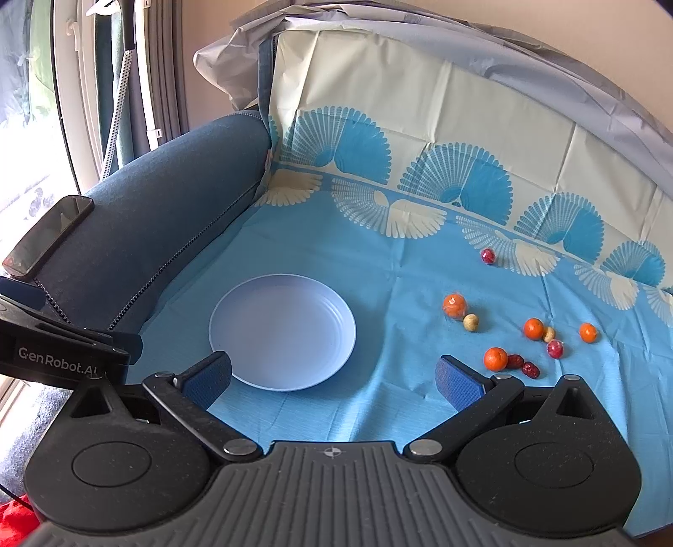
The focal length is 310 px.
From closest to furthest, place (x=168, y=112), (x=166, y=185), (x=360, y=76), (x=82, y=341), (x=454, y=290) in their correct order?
(x=82, y=341), (x=166, y=185), (x=454, y=290), (x=360, y=76), (x=168, y=112)

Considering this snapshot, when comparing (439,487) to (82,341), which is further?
(82,341)

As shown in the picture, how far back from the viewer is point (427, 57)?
20.82 inches

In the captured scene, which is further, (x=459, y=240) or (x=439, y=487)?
(x=459, y=240)

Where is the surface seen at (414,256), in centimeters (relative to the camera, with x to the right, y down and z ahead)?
(15.3, -4.8, 58.4)

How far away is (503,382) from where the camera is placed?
3.35 inches

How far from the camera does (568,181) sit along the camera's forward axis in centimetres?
56.3

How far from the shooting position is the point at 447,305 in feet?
1.562

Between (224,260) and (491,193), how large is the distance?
58.8cm

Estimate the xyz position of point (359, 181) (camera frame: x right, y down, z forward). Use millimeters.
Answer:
(59, -235, 713)

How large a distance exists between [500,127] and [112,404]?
29.67 inches

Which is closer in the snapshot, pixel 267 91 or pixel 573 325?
pixel 573 325

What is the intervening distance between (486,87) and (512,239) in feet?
1.171

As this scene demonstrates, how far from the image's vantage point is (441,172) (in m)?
0.654

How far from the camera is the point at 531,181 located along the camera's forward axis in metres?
0.598

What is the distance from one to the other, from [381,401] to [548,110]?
0.686 m

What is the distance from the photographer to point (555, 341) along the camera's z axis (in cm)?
42.8

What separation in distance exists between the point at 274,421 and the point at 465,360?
27.9cm

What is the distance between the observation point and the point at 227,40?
0.561 meters

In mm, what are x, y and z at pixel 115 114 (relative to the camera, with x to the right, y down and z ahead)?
(-566, -433, 581)

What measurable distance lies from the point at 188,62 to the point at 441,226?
0.992 m

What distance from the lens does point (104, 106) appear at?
0.664m

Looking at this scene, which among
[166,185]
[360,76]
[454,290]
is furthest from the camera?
[360,76]
